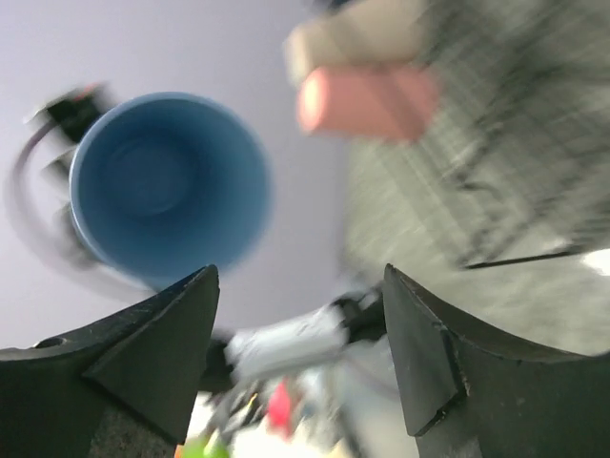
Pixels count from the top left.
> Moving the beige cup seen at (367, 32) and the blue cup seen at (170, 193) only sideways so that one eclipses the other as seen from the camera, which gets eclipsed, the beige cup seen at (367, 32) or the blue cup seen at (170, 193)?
the beige cup
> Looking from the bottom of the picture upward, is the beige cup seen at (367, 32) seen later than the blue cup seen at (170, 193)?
yes
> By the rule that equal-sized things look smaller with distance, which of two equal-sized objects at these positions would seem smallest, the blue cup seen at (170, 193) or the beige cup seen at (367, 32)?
the beige cup
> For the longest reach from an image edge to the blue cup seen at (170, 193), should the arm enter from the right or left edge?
right
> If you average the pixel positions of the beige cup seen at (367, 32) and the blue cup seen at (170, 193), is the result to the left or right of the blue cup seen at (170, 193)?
right
